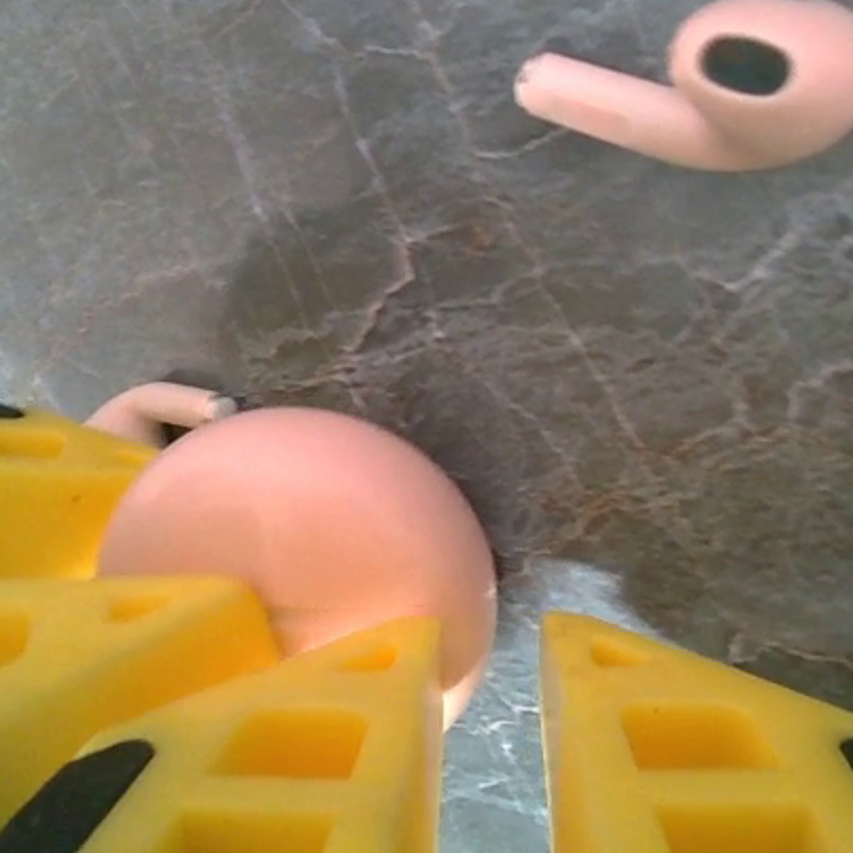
Operator: How far is the case in front of your fingers, counting only the gripper's forward direction in mm? No need to be exact.
Robot: 7 mm
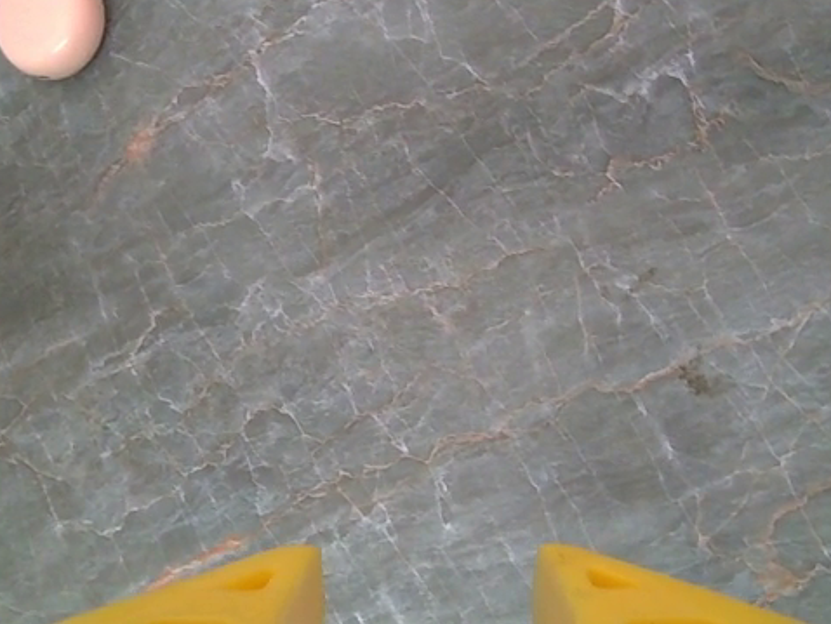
Operator: How far is the pink case located at (53, 14) in front of your fingers, counting only the gripper's forward direction?
A) 460 mm
B) 236 mm
C) 121 mm
D) 897 mm
Robot: B)
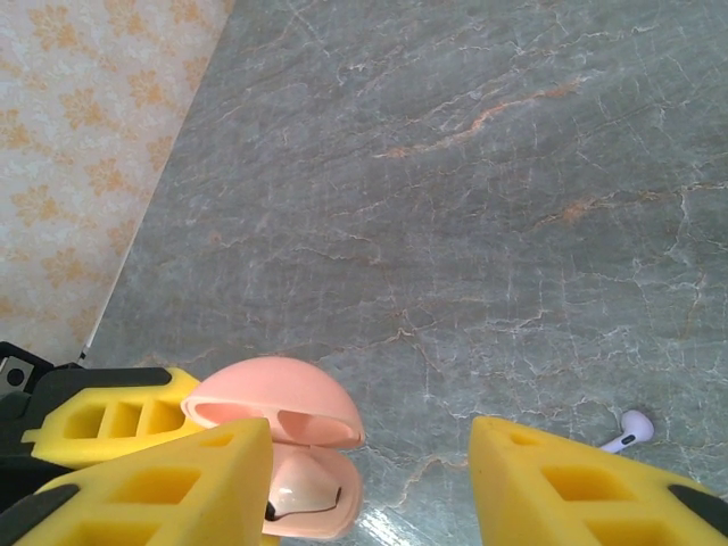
Operator: How far is the lilac earbud located at (629, 430) in front of your fingers, counting only the gripper's forward direction?
A) 224 mm
B) 110 mm
Robot: B)
